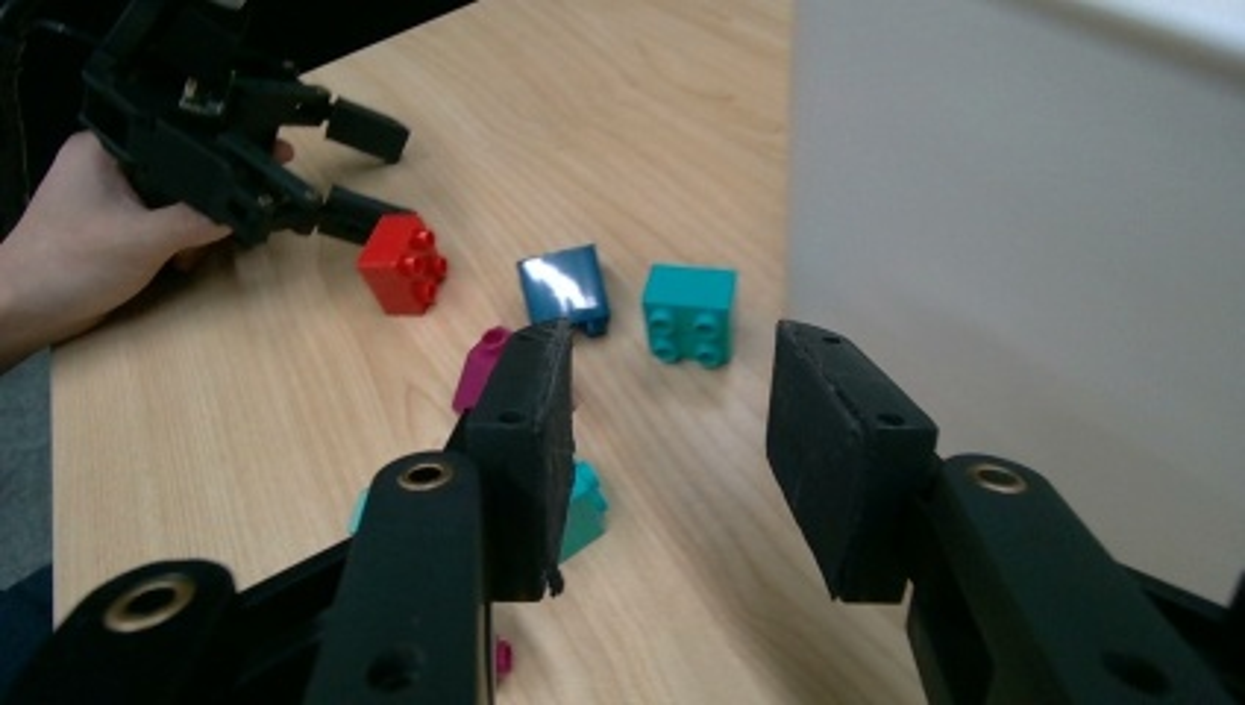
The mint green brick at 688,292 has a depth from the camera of 225 mm.
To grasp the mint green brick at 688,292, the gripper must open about 30 mm.
